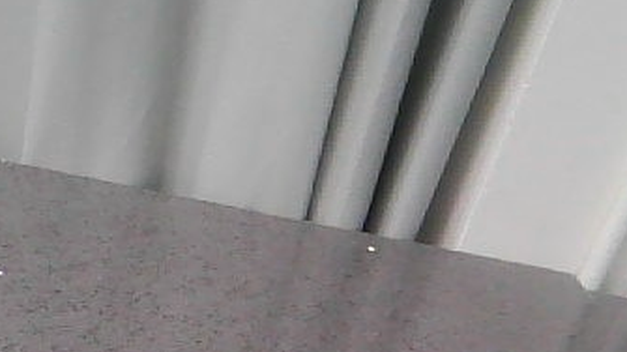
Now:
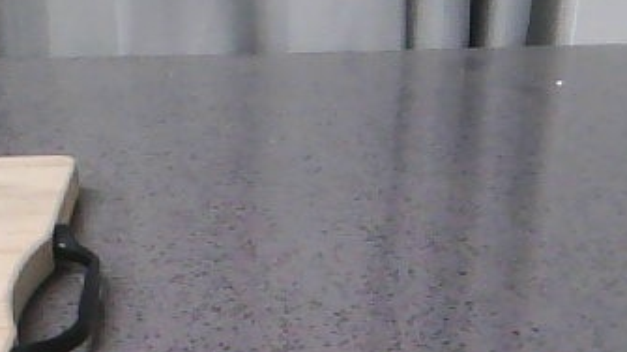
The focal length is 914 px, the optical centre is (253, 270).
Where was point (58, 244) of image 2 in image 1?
out of view
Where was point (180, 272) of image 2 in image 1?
out of view
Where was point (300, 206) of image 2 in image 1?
out of view
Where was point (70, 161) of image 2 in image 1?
out of view
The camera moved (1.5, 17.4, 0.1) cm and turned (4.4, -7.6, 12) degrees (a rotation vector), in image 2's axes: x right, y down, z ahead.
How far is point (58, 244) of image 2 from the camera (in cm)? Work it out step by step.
In image 1: out of view, so can't triangulate
Estimated depth ~ 36.8 cm
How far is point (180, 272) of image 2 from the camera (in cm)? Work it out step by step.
In image 1: out of view, so can't triangulate
Estimated depth ~ 37.0 cm
